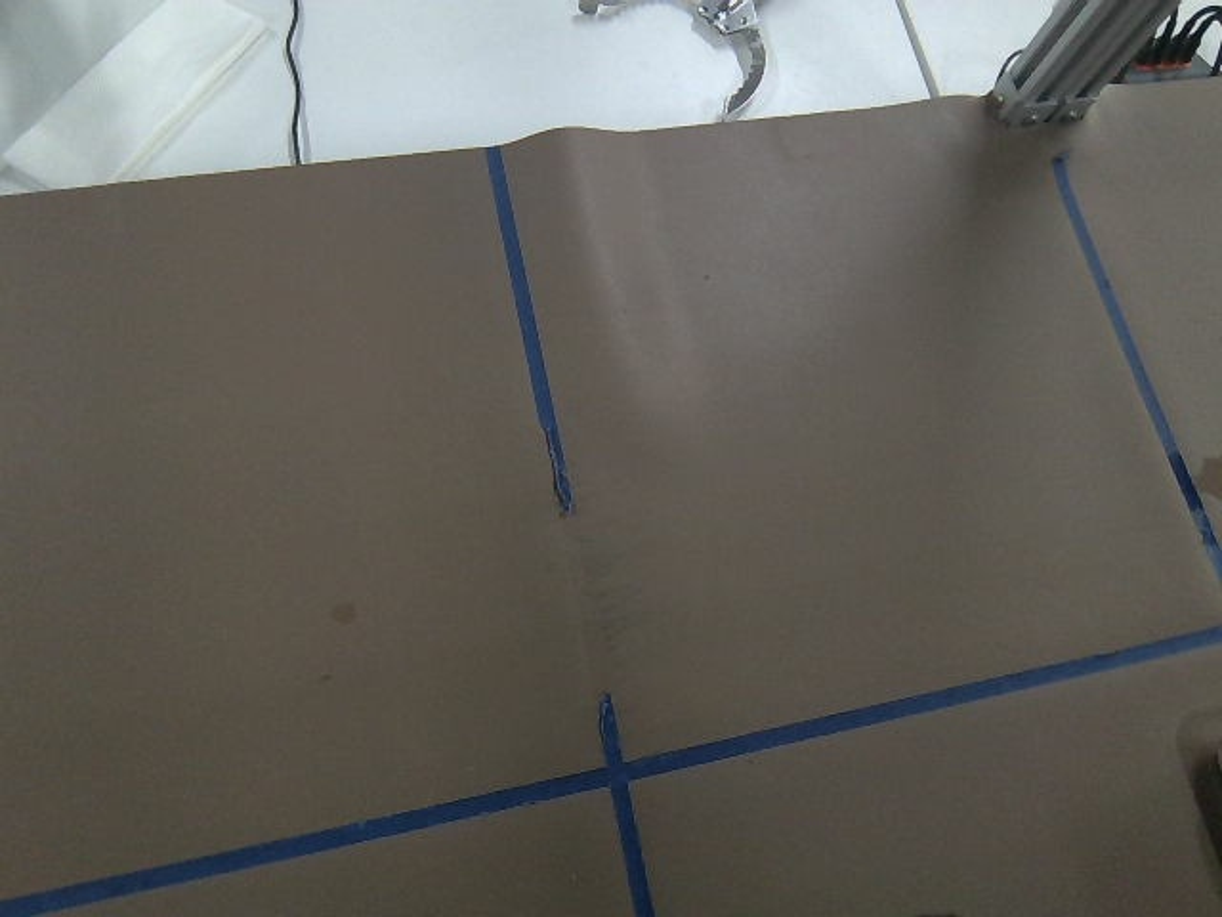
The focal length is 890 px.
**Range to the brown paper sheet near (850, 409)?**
56.0 cm

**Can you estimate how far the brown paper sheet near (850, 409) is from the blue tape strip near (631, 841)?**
28.7 cm

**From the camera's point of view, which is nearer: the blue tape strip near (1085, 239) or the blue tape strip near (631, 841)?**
The blue tape strip near (631, 841)

